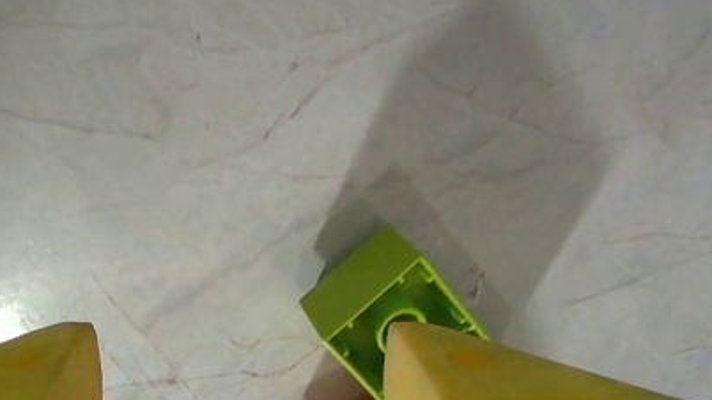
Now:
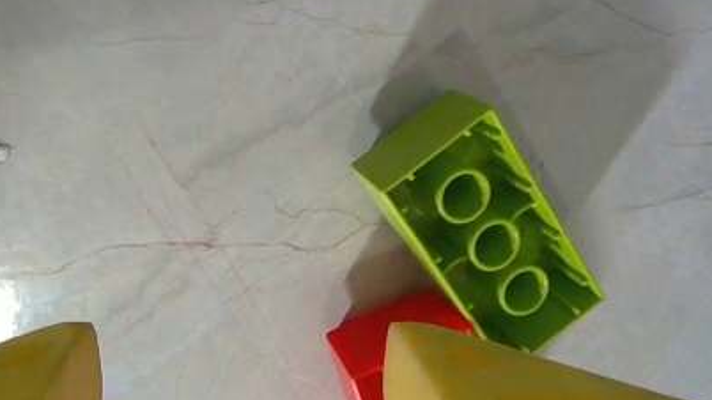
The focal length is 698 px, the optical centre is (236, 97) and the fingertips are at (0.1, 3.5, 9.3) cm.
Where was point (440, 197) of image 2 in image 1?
[380, 336]
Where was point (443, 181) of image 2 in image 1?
[382, 322]
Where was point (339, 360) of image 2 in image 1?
out of view
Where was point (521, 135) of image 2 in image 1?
[460, 251]
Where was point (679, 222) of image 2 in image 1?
[619, 308]
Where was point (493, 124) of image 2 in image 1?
[425, 267]
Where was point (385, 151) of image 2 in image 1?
[330, 284]
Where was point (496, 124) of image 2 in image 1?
[428, 268]
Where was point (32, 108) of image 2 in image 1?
out of view
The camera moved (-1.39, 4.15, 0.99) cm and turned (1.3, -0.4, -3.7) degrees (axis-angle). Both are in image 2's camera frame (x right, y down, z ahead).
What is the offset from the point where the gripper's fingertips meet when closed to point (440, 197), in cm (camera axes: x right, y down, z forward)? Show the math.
Same point in image 1: (380, 336)
Lens distortion: small
Corrected for the turn = (380, 336) rotated by (-1.3, 0.4, 3.7) degrees = (370, 363)
Shift in y = 363 - 197 = 166 px
Pixels from centre = 363 - 97 = 266 px
Depth = (focal length · move down - pixels from centre · move ahead) / shift = (698 · 4.15 - 266 · 0.99) / 166 = (2896.7 - 263.34) / 166 = 2633.36 / 166 = 15.9 cm
Right of the camera = (x - centre x) · depth / focal length = (440 - 236) · 15.9 / 698 = 4.6 cm
Down from the camera = (y - centre y) · depth / focal length = (197 - 97) · 15.9 / 698 = 2.3 cm
Offset = (right, down, depth) - fingertips = (4.6, 2.3, 15.9) - (0.1, 3.5, 9.3) = (4.5, -1.2, 6.6) cm
If I closed now, would that point be between the fingertips? no
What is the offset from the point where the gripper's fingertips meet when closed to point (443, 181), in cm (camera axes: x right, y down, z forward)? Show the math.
Same point in image 1: (382, 322)
Lens distortion: small
Corrected for the turn = (382, 322) rotated by (-1.3, 0.4, 3.7) degrees = (373, 349)
Shift in y = 349 - 181 = 168 px
Pixels from centre = 349 - 97 = 252 px
Depth = (focal length · move down - pixels from centre · move ahead) / shift = (698 · 4.15 - 252 · 0.99) / 168 = (2896.7 - 249.48) / 168 = 2647.22 / 168 = 15.8 cm
Right of the camera = (x - centre x) · depth / focal length = (443 - 236) · 15.8 / 698 = 4.7 cm
Down from the camera = (y - centre y) · depth / focal length = (181 - 97) · 15.8 / 698 = 1.9 cm
Offset = (right, down, depth) - fingertips = (4.7, 1.9, 15.8) - (0.1, 3.5, 9.3) = (4.6, -1.6, 6.5) cm
If I closed now, would that point be between the fingertips? no
